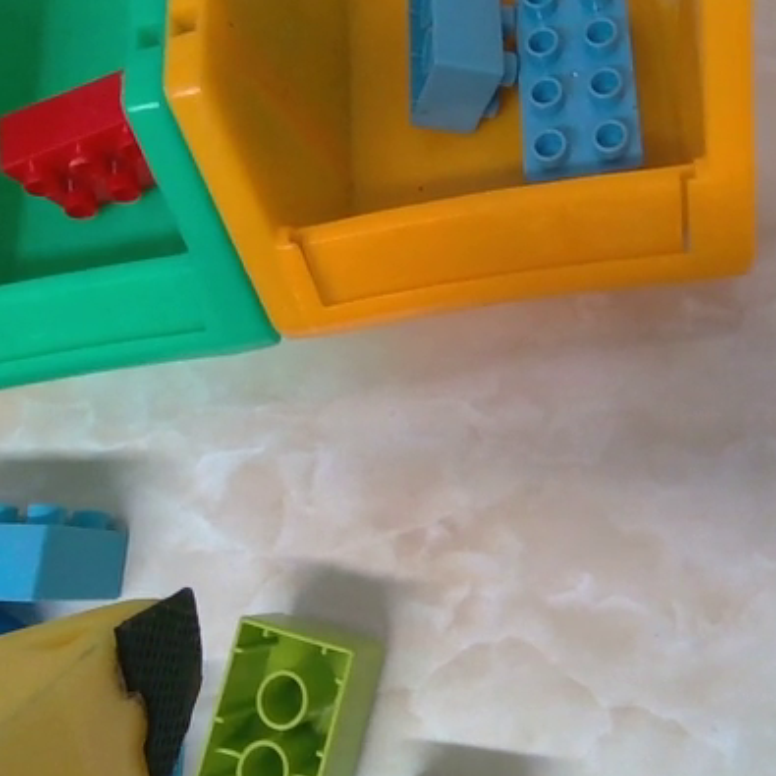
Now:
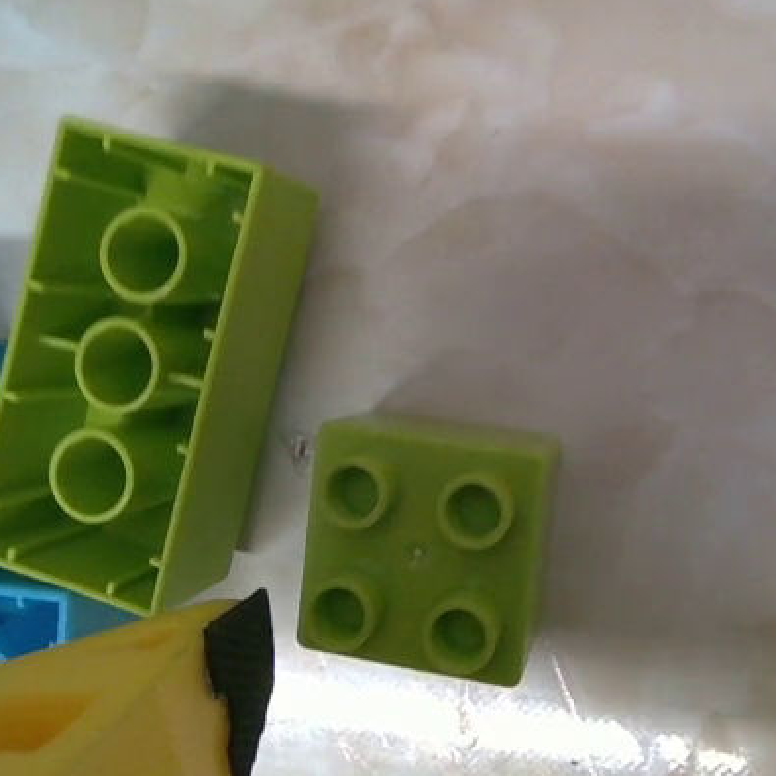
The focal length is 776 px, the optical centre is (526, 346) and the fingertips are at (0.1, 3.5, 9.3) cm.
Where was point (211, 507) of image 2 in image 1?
out of view
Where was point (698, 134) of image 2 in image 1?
[608, 605]
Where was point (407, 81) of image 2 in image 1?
[436, 568]
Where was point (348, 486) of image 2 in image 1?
out of view
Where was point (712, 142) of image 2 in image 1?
[617, 610]
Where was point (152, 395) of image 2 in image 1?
out of view
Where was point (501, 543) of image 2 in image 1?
out of view
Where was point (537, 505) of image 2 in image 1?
out of view
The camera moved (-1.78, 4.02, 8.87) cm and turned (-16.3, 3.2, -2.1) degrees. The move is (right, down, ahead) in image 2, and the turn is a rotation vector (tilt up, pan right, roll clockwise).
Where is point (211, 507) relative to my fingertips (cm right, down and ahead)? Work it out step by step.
Same point in image 1: out of view, so can't triangulate
Depth by eye ≈ 11.2 cm
Right of the camera = (x − centre x) × depth ÷ focal length = (211 − 526) × 11.2 ÷ 776 = -4.5 cm
Down from the camera = (y − centre y) × depth ÷ focal length = (507 − 346) × 11.2 ÷ 776 = 2.3 cm
Offset = (right, down, depth) − fingertips = (-4.5, 2.3, 11.2) − (0.1, 3.5, 9.3) = (-4.6, -1.2, 1.9) cm
Would closing now pinch that exact spot? no
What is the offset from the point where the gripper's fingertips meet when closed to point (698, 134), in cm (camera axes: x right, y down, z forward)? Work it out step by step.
Same point in image 1: (608, 605)
Lens distortion: small
Corrected for the turn = (608, 605) rotated by (16.3, -3.2, 2.1) degrees = (556, 377)
Parallax in y = 377 − 134 = 243 px
Pixels from centre = 377 − 346 = 31 px
Depth = (focal length × move down − pixels from centre × move ahead) ÷ parallax = (776 × 4.02 − 31 × 8.87) ÷ 243 = (3119.52 − 274.97) ÷ 243 = 2844.55 ÷ 243 = 11.7 cm
Right of the camera = (x − centre x) × depth ÷ focal length = (698 − 526) × 11.7 ÷ 776 = 2.6 cm
Down from the camera = (y − centre y) × depth ÷ focal length = (134 − 346) × 11.7 ÷ 776 = -3.2 cm
Offset = (right, down, depth) − fingertips = (2.6, -3.2, 11.7) − (0.1, 3.5, 9.3) = (2.5, -6.7, 2.4) cm
Would closing now pinch that exact spot? no
